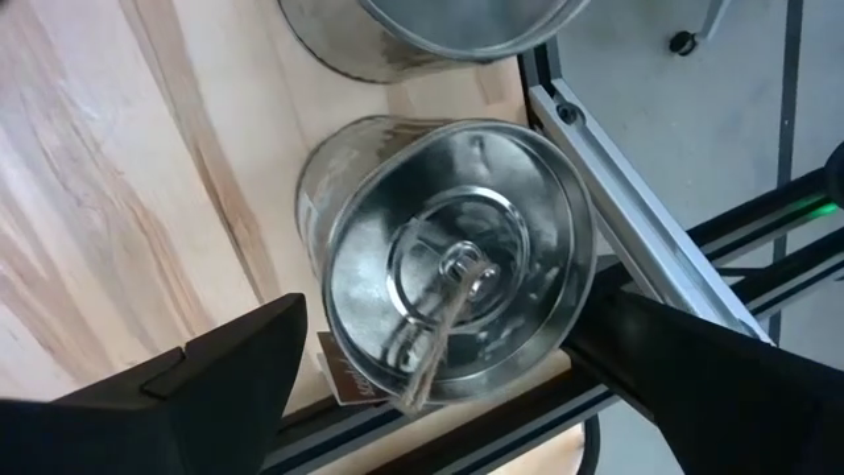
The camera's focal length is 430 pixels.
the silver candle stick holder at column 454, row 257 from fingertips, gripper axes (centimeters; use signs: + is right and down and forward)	(-0.1, -0.4, 2.9)
